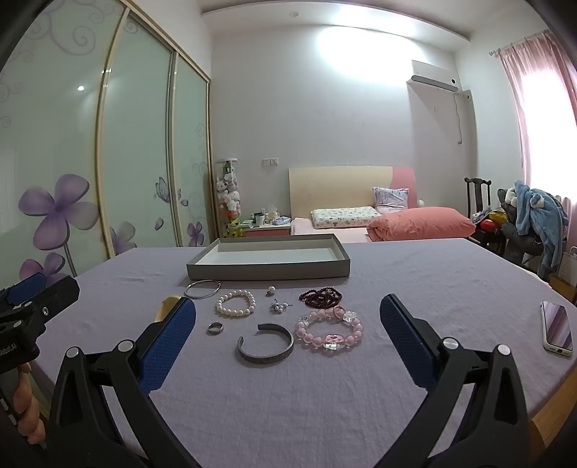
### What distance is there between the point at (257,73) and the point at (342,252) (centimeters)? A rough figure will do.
260 centimeters.

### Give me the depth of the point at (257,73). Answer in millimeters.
2130 millimeters.

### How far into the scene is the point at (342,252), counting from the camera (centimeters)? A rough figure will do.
47 centimeters.

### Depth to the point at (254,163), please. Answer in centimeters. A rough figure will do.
238 centimeters.

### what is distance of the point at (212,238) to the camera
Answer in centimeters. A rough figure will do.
241 centimeters.

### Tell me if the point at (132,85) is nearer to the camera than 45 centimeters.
No.

